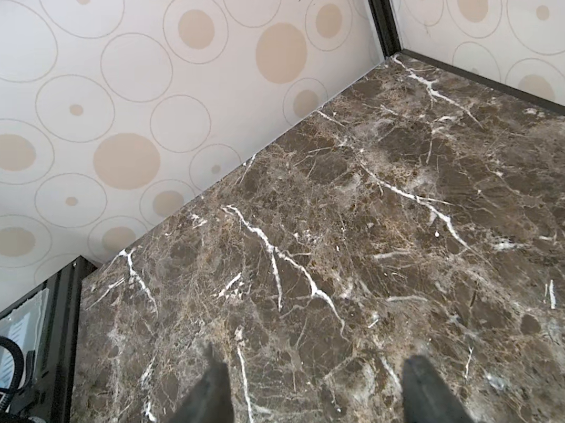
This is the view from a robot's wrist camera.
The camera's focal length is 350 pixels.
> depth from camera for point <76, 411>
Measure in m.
0.495 m.
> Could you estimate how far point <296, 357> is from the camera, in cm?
38.9 cm.
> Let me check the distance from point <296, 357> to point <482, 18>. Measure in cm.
49.9 cm.
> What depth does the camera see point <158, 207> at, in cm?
72.6 cm.
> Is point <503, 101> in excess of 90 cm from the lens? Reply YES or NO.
NO.
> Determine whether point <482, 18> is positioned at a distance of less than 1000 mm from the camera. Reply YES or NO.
YES.
